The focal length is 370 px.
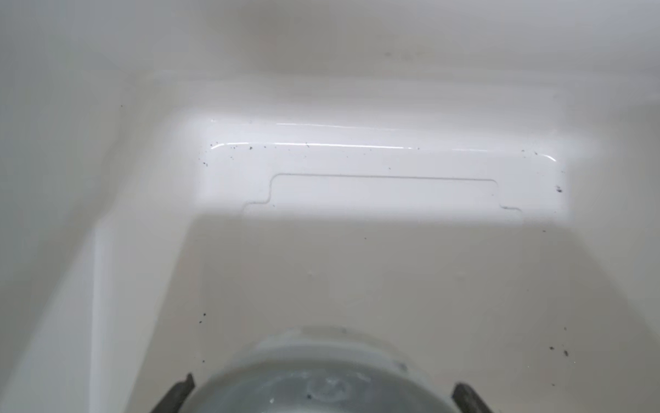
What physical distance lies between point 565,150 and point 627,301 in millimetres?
101

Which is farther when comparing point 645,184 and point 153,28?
point 645,184

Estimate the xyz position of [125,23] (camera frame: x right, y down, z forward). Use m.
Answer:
(-0.069, -0.058, 0.121)

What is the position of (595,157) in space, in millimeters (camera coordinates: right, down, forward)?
(173, -30, 243)

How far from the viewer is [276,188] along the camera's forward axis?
265 millimetres

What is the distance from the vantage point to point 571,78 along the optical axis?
6.55 inches

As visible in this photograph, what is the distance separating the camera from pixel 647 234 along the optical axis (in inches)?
8.30

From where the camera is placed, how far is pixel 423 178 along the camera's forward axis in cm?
27.6

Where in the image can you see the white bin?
(48, 47)

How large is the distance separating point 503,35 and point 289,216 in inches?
6.89

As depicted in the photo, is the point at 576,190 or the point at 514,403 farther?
the point at 514,403

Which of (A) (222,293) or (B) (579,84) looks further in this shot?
(A) (222,293)

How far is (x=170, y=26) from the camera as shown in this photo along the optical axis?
0.12m

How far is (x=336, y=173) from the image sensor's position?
0.881 ft

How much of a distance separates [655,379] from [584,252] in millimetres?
75

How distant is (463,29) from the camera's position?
0.13 metres

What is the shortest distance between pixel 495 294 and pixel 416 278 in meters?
0.06

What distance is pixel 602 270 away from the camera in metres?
0.24
